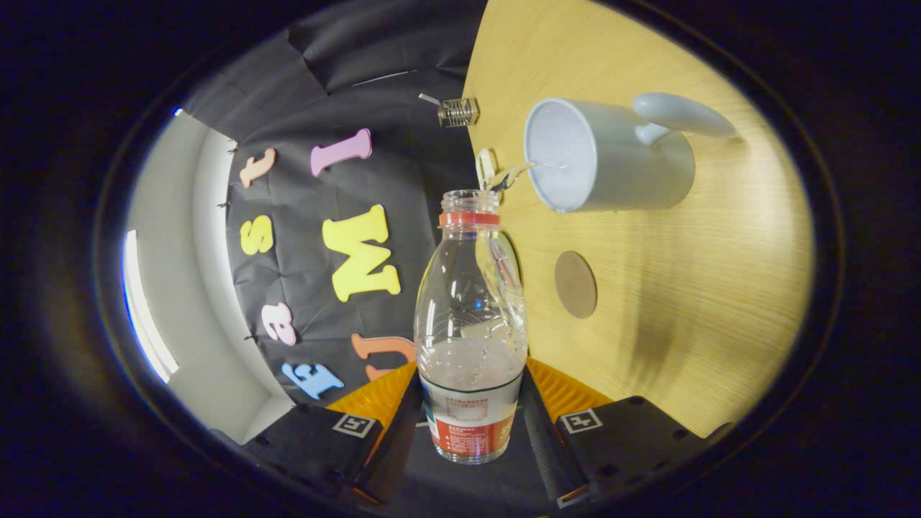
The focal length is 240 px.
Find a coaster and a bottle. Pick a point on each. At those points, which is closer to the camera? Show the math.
Coaster: at (576, 284), depth ~ 33.8 cm
Bottle: at (471, 324), depth ~ 10.2 cm
Compare the depths: 10.2 < 33.8
Closer to the camera: bottle
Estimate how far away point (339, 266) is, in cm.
79.8
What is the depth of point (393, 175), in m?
0.741
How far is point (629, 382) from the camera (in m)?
0.218
